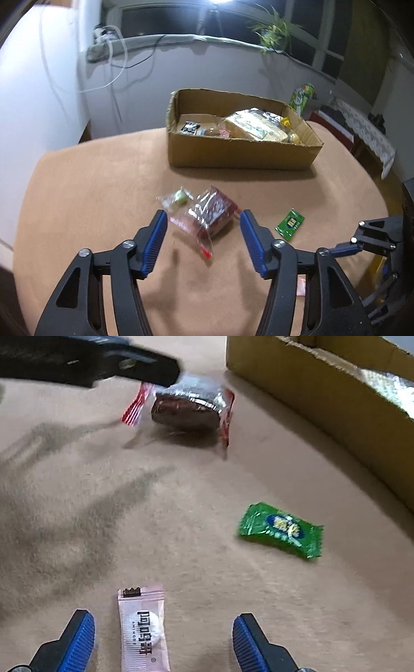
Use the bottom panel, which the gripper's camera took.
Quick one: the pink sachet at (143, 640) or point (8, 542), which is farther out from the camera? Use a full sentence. Looking at point (8, 542) and the pink sachet at (143, 640), the one further back is point (8, 542).
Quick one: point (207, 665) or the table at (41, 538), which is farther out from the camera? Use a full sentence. Looking at the table at (41, 538) and point (207, 665), the one further back is the table at (41, 538).
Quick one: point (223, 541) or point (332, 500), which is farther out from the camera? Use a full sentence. Looking at point (332, 500) and point (223, 541), the one further back is point (332, 500).
